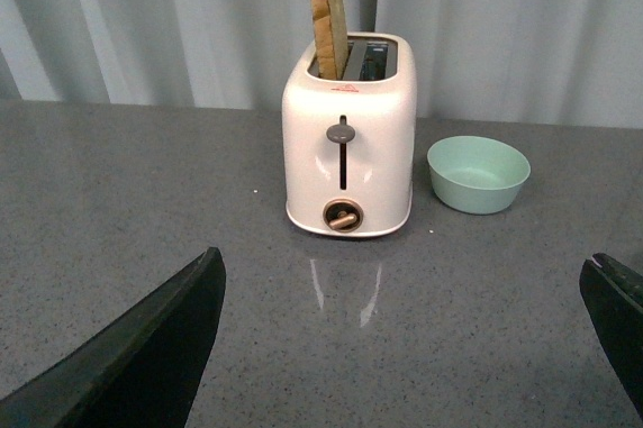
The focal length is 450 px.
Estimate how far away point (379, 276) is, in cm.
43.2
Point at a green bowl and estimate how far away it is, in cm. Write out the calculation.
Location: (478, 174)
Edges: (431, 175), (528, 175)
Span in pixels = 528 - 431 = 97 px
Actual span ≈ 11.3 cm
Distance from the camera = focal length · actual span / span in pixels = 450 · 11.3 / 97 = 52.4 cm
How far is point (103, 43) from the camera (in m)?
0.695
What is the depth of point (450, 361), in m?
0.352
